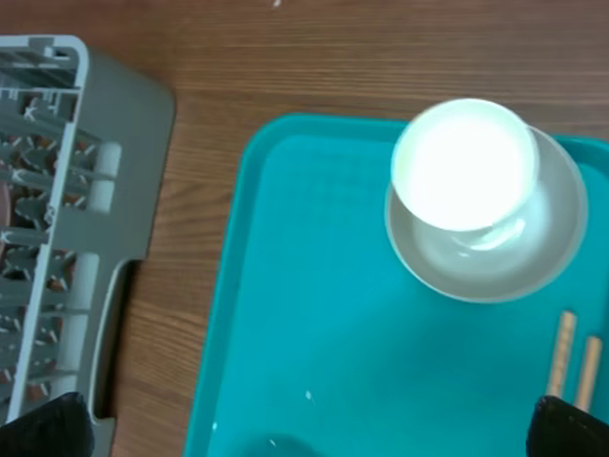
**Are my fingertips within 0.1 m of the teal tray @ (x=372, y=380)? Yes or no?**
no

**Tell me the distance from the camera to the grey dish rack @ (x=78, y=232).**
Looking through the camera, the grey dish rack @ (x=78, y=232) is about 0.374 m away.

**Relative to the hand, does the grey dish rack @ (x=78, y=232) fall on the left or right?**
Measured against the claw, the grey dish rack @ (x=78, y=232) lies left.

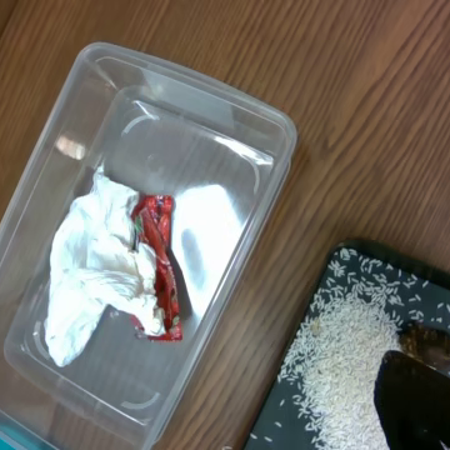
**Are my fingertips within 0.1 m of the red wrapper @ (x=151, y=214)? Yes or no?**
no

